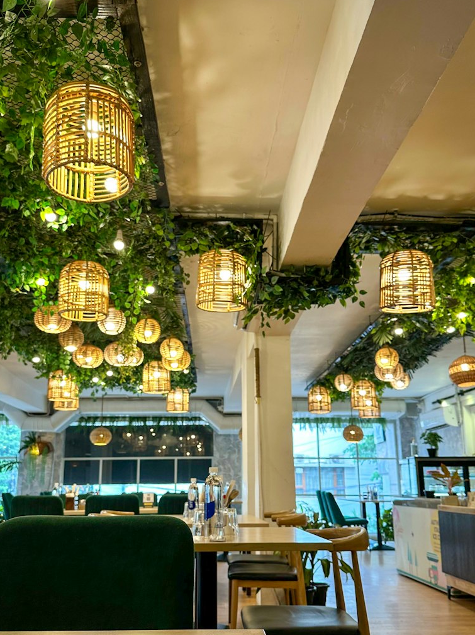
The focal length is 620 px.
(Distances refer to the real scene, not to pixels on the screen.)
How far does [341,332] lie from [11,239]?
5.32 metres

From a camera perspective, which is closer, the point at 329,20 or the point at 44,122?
the point at 44,122

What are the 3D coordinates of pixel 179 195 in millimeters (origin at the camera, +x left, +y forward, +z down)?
(452, 4913, -947)

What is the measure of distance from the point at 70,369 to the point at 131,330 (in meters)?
2.26

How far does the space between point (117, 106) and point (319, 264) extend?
269 centimetres

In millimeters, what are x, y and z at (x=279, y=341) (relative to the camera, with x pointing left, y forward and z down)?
(-410, 6141, 242)

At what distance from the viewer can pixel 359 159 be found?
10.7 feet

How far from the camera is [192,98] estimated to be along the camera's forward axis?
370 centimetres

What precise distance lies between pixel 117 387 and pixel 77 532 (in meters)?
11.5

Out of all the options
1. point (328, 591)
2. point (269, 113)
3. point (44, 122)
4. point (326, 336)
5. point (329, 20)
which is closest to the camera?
point (44, 122)

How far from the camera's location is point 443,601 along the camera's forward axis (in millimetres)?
5946

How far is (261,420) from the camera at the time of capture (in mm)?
5901

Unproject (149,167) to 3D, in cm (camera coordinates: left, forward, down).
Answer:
(57, 411, -97)

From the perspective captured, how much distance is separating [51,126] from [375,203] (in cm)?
311

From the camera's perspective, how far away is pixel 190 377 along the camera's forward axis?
11.3m

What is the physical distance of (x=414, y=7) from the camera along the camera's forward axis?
2265 mm

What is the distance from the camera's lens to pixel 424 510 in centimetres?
693

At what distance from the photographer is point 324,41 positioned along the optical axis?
317cm

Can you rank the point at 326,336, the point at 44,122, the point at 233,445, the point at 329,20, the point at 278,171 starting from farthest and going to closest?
the point at 233,445, the point at 326,336, the point at 278,171, the point at 329,20, the point at 44,122

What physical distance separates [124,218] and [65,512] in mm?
3681

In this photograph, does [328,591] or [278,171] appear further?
[328,591]

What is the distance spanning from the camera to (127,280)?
5.59 m

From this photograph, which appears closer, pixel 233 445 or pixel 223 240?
pixel 223 240
